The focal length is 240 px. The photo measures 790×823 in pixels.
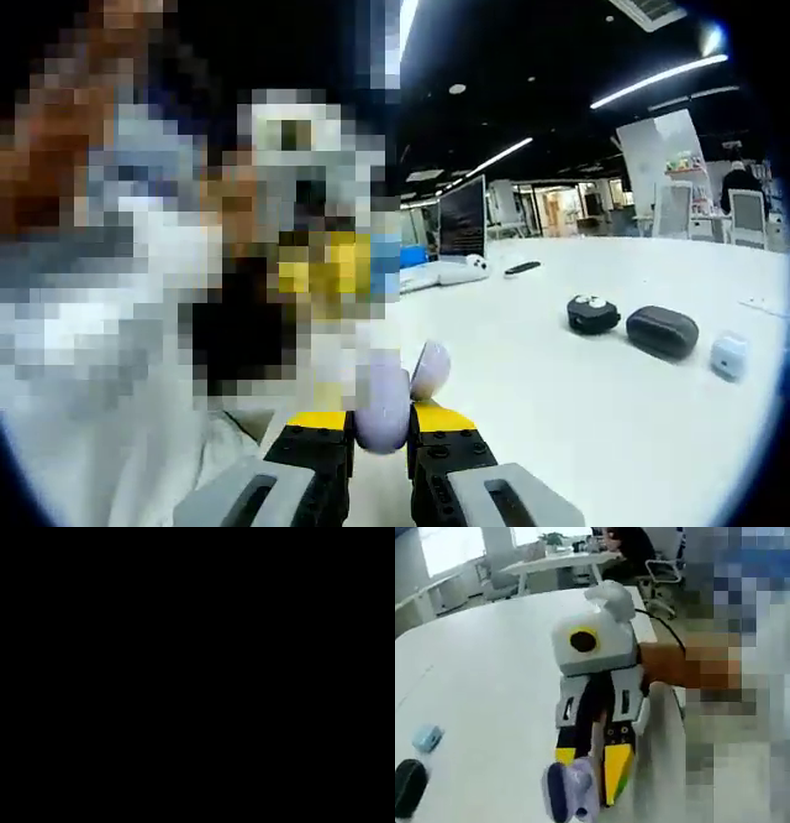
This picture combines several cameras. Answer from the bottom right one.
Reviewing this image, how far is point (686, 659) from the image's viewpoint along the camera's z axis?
30.9 centimetres

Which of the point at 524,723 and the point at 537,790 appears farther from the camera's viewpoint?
the point at 524,723

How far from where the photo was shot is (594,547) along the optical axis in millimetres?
2163

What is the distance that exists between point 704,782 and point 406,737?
47.7 centimetres

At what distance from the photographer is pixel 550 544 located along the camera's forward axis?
263.9 cm

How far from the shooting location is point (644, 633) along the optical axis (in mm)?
508

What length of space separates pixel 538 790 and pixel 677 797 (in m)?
0.150

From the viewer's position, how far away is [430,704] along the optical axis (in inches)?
15.36

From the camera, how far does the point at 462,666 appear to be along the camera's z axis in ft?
1.606

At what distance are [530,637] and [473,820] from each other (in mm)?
425

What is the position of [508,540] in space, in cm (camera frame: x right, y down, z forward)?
(-155.9, -265.3, 378.9)

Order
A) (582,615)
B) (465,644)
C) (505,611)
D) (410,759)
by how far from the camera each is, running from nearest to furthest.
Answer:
(582,615)
(410,759)
(465,644)
(505,611)

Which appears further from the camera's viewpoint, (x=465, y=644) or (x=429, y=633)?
(x=429, y=633)

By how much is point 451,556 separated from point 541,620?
15.795 feet

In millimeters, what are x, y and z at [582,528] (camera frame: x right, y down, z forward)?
(-213, -2735, 3764)

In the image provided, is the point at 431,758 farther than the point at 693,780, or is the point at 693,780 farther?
the point at 431,758

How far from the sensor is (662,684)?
36.1 centimetres

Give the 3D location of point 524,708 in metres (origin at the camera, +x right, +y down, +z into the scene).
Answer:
(-0.103, 0.048, 0.346)

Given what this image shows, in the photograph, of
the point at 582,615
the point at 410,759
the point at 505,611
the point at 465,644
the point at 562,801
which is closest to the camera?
the point at 562,801

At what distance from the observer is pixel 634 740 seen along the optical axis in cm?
18.6

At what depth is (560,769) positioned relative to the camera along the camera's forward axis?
0.521 ft

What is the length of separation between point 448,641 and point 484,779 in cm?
56.1

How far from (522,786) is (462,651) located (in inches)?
18.10
